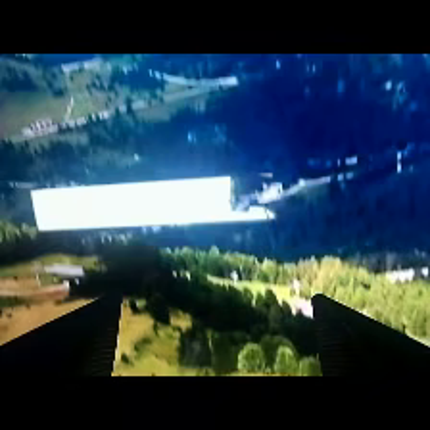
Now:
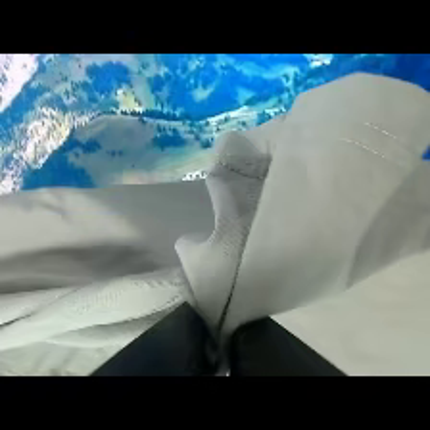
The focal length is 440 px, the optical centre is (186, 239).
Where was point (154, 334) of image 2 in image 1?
on the gripper
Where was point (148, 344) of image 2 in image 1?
on the gripper
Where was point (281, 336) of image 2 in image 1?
on the gripper
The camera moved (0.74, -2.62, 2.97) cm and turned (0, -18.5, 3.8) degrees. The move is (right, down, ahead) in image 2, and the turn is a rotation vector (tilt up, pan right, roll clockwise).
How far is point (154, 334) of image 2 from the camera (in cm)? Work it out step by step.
In image 1: it moves with the camera, so can't triangulate
Estimated depth ~ 12.4 cm
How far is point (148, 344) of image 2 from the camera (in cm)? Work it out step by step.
In image 1: it moves with the camera, so can't triangulate
Estimated depth ~ 11.8 cm
